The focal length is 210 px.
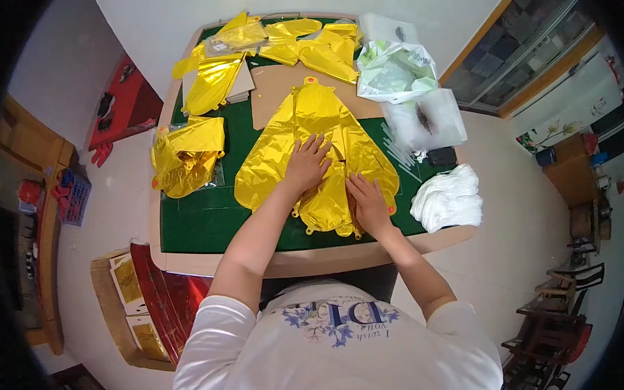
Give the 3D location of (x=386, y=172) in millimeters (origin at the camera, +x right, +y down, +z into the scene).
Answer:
(189, -56, 519)

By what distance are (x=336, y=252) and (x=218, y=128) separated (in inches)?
15.90

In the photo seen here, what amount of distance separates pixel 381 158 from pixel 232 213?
15.48 inches

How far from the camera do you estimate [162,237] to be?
43.9 centimetres

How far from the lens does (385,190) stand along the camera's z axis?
0.510 meters

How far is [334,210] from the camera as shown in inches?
19.10

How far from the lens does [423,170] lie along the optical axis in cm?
52.9

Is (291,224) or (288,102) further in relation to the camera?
(288,102)

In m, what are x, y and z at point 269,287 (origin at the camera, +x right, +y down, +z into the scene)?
(-0.114, 0.244, 0.521)

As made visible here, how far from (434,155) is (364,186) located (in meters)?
0.259

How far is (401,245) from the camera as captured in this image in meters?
0.405

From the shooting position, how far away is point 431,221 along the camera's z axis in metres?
0.451

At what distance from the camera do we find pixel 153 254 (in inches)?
16.69

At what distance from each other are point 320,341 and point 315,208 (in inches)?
11.67

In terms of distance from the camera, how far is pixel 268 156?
1.656ft

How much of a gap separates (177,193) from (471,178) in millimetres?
812

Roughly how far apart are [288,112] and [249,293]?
1.427 feet

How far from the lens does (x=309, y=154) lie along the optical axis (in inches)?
18.45

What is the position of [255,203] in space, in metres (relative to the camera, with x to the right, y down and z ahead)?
(-0.130, 0.019, 0.479)
